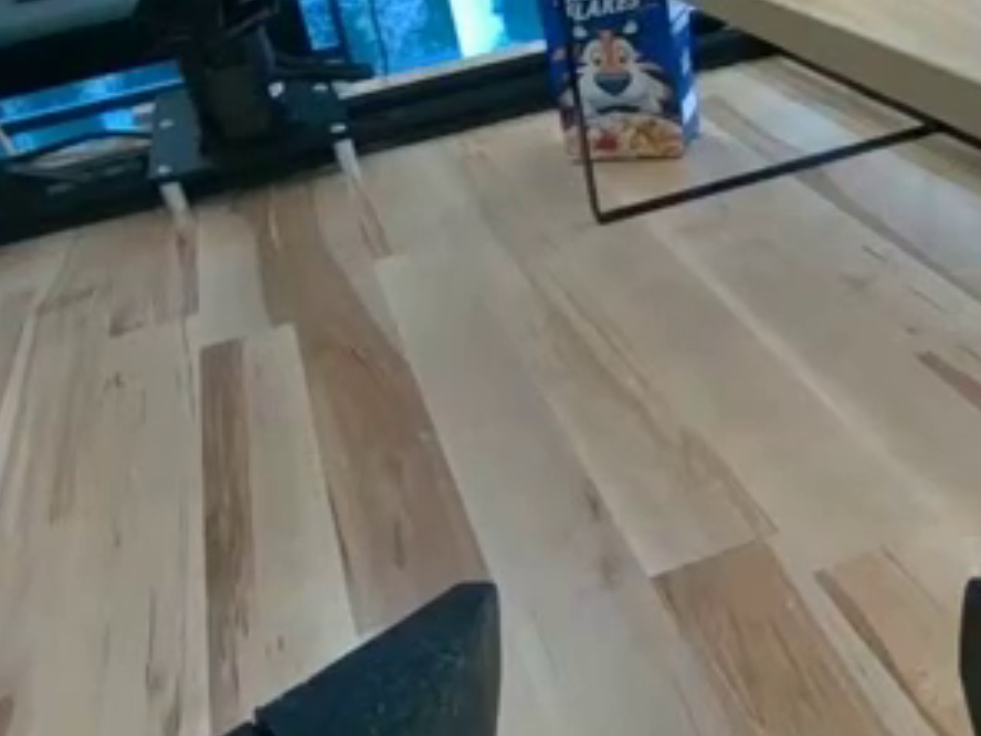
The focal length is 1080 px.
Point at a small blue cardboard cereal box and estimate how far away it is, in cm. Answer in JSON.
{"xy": [611, 21], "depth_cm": 58.6}
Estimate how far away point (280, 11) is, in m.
0.696
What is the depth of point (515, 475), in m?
0.383
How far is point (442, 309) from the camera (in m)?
0.499
